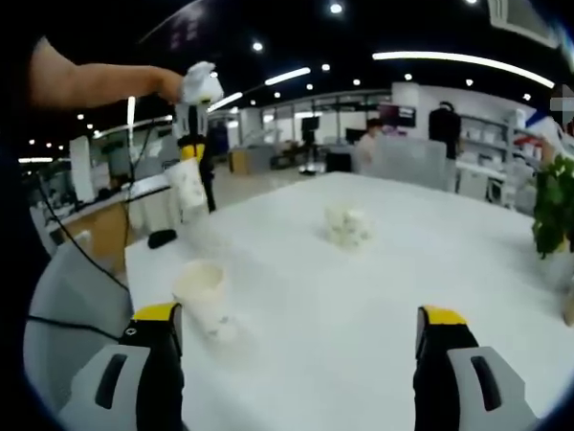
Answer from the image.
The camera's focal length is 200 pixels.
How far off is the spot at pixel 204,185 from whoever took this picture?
Estimated at 80.7 centimeters.
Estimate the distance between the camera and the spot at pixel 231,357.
20.8 centimeters.
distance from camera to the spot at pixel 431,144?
The depth is 84.0 centimeters.
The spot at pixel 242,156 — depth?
Roughly 528.8 centimeters from the viewpoint.
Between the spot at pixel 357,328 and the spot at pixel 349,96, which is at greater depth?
I think the spot at pixel 349,96.
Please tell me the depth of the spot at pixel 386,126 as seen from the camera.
Depth: 256.6 centimeters.
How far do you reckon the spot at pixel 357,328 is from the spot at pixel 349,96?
roughly 619.6 centimeters
